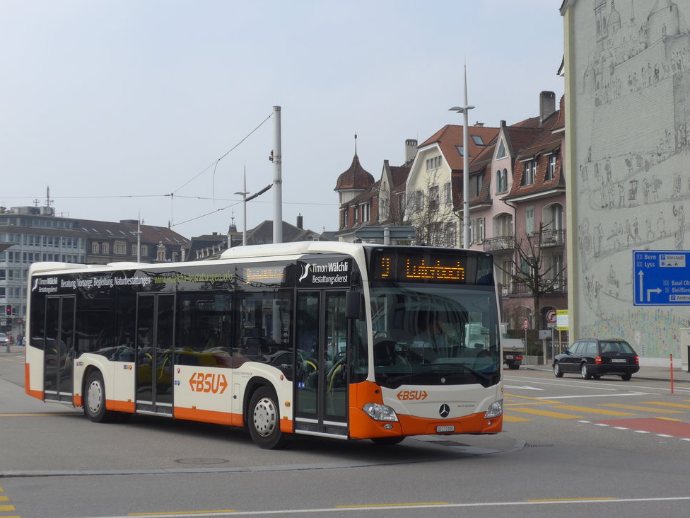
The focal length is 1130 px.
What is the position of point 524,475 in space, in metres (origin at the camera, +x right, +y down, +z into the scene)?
(2.04, 2.47, 12.85)

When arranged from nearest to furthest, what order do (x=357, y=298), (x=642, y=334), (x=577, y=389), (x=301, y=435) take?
1. (x=357, y=298)
2. (x=301, y=435)
3. (x=577, y=389)
4. (x=642, y=334)

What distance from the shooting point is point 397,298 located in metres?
14.1

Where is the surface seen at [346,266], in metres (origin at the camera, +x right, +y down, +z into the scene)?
(0.01, 0.09, 14.28)

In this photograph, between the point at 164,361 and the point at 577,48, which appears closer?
the point at 164,361

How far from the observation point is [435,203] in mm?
71104

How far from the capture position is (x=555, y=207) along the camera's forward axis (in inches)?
2624

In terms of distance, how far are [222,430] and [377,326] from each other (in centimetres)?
575

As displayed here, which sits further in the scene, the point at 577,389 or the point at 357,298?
the point at 577,389

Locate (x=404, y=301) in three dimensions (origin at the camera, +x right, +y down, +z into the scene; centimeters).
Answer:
(74, 53, 1415)

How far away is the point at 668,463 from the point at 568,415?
304 inches

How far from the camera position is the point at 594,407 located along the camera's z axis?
77.4 ft

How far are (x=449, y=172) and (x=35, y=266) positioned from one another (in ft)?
192

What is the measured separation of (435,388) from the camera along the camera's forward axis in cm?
1407

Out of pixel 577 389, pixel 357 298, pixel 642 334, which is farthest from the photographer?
pixel 642 334

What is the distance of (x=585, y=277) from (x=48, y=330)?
38554 mm

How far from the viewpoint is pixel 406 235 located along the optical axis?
78.9 ft

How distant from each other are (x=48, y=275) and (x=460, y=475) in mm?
11458

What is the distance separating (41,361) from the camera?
21597 millimetres

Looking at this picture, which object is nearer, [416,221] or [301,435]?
[301,435]

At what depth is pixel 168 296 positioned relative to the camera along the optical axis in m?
17.9

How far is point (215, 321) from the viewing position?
16.7 m

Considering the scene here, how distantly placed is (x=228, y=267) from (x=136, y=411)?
3487mm
